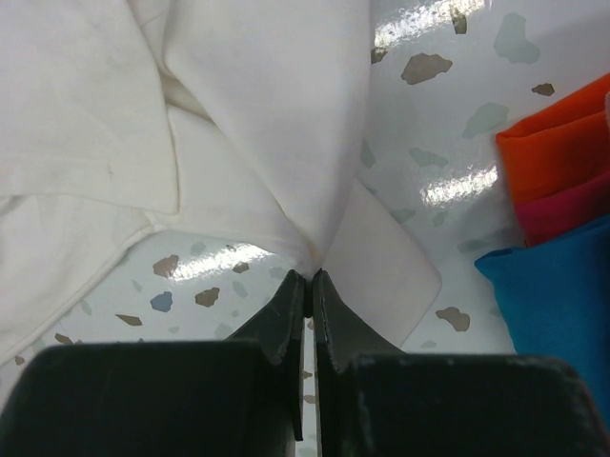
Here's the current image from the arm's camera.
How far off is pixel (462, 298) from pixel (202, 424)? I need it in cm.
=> Around 19.1 cm.
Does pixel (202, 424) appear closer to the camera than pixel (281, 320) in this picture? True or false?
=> True.
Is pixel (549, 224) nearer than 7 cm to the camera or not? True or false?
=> False.
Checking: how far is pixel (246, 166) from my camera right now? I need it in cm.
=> Around 18.7 cm.
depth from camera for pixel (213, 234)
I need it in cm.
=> Around 20.8 cm.
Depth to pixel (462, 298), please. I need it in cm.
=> Around 19.8 cm.
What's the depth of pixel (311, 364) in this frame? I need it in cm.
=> Around 9.9 cm.
